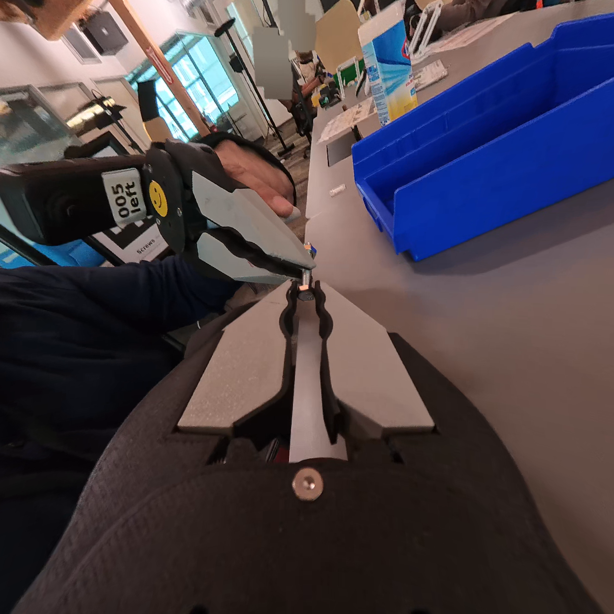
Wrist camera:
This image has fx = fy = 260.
Q: Measure pixel <111, 83> to pixel <534, 97>, straight line. (Unit: m) Format: JSON
A: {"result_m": 6.51}
Q: Of pixel <290, 332> and pixel <94, 126>, which one is farther from the camera? Format: JSON
A: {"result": "pixel <94, 126>"}
Q: Pixel <16, 256> — depth in m? Format: JSON
A: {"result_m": 1.33}
Q: Is pixel <534, 97> or pixel <123, 98> the nearer one? Format: JSON
A: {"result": "pixel <534, 97>"}
Q: What is the depth value of pixel <371, 370> in m? Format: JSON
A: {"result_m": 0.08}
Q: Where along the depth axis is pixel <111, 83>, counting from the camera in m? Format: JSON
A: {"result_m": 4.41}
